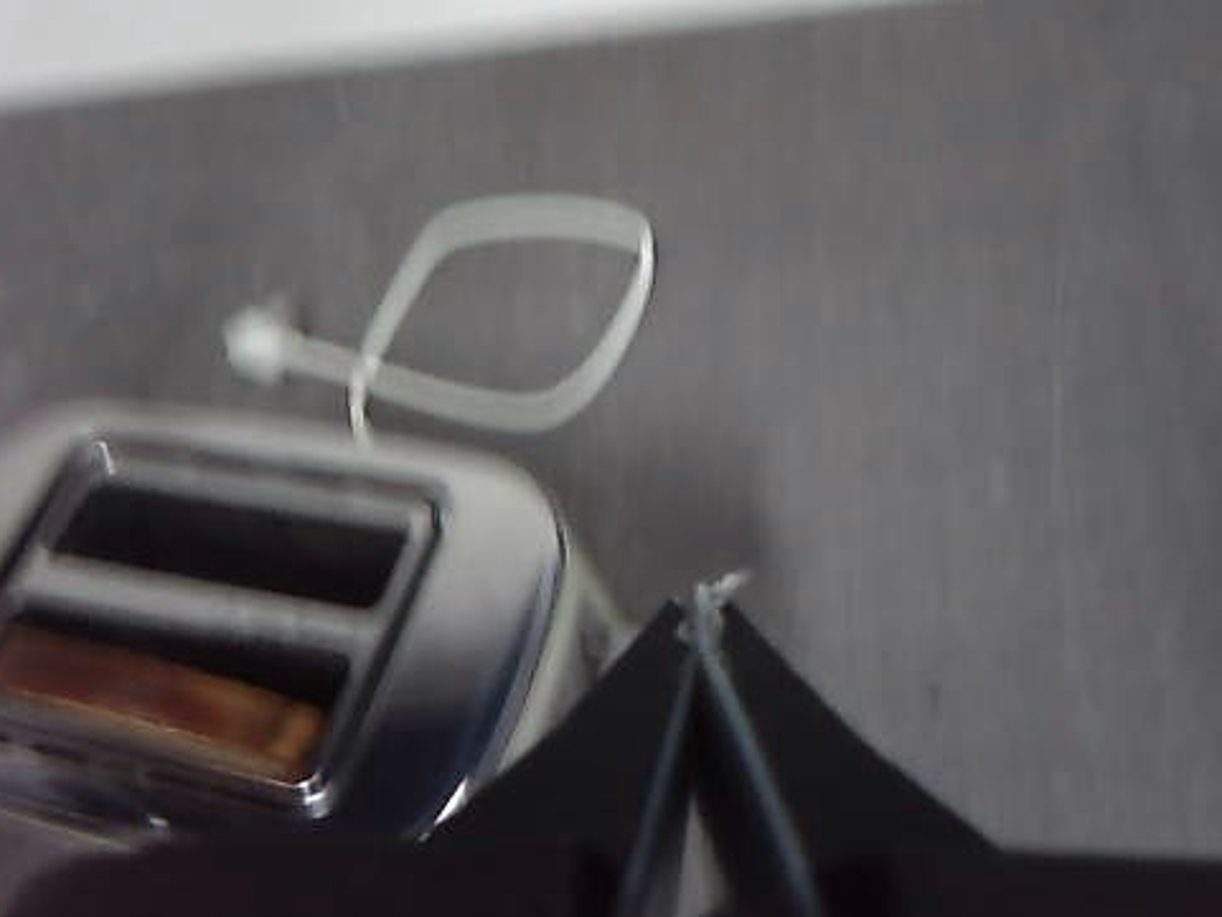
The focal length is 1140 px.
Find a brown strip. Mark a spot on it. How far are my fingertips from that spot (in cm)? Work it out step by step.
Where the fingertips would meet: at (717, 623), depth: about 13.4 cm
Brown strip: at (255, 730), depth: about 37.2 cm
Ahead = object depth - fingertip depth = 37.2 - 13.4 = 23.8 cm
Right of the fingertips: about -14.9 cm
Down from the fingertips: about 8.0 cm
Distance = sqrt(ahead^2 + right^2 + down^2) = sqrt(23.8^2 + (-14.9)^2 + 8.0^2) = 29.2 cm
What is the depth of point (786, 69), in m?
0.769
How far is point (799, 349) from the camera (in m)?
0.645
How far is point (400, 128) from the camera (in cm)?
79.2
